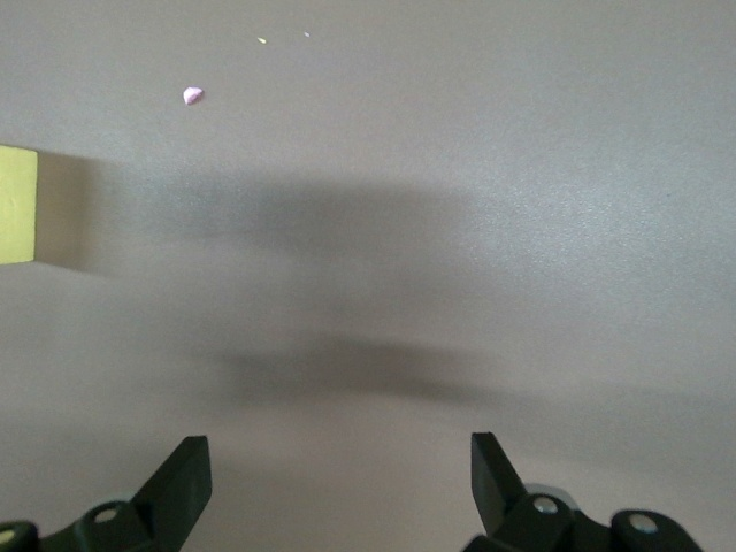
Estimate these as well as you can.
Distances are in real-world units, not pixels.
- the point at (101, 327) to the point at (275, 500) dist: 14 centimetres
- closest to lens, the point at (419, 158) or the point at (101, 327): The point at (419, 158)
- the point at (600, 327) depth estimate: 21 centimetres
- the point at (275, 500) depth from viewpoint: 25 centimetres
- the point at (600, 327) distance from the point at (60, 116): 31 centimetres
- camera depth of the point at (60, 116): 24 centimetres
